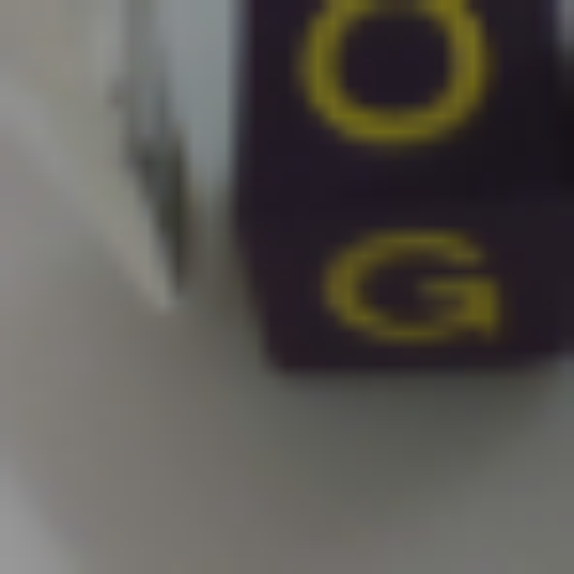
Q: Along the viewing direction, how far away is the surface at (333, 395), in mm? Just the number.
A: 179
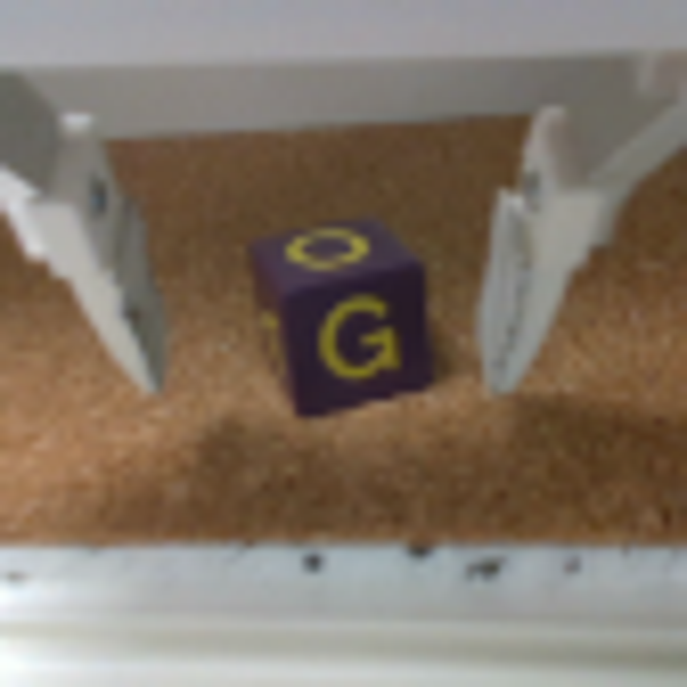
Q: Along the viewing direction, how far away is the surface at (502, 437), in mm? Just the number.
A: 185
